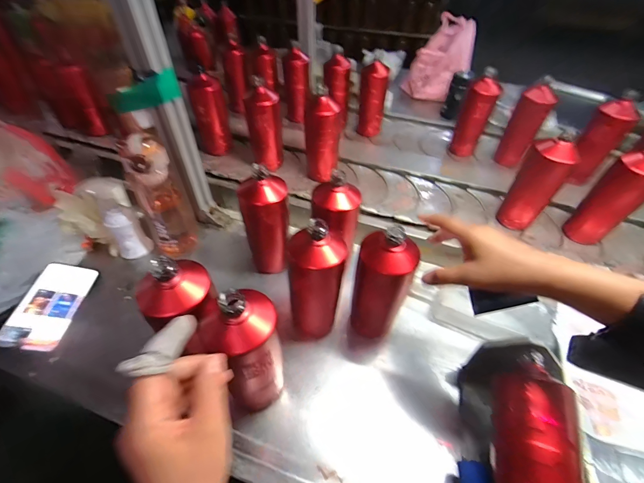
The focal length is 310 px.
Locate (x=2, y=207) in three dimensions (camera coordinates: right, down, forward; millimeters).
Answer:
(-566, -60, 551)

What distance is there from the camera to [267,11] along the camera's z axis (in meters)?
1.837

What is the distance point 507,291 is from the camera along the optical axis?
32.5 cm

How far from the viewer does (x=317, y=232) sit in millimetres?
396

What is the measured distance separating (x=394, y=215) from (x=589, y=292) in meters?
0.421

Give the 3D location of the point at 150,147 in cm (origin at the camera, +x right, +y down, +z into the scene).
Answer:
(-27.3, -14.9, 49.5)

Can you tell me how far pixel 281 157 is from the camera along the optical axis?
2.631 ft

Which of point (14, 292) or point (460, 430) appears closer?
point (460, 430)

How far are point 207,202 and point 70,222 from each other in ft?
0.791

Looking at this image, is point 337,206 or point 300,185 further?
point 300,185

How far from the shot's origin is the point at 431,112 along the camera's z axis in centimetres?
111.8

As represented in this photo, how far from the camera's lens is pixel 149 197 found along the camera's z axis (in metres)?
0.544

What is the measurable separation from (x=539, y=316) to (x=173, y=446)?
0.534 metres

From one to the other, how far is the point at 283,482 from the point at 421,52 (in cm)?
123.0

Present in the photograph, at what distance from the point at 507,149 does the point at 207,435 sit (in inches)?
35.65

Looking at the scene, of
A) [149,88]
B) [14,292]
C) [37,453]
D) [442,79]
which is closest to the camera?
[149,88]

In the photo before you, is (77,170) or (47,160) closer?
(47,160)

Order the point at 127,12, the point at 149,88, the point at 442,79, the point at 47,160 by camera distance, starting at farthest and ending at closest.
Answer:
1. the point at 442,79
2. the point at 47,160
3. the point at 149,88
4. the point at 127,12

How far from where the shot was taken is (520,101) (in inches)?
29.98

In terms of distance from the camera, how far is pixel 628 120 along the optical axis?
2.098ft

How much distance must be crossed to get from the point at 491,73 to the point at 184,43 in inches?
45.22

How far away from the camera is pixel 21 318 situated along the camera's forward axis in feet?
1.592

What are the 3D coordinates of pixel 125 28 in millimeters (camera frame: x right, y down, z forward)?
(-271, -294, 429)
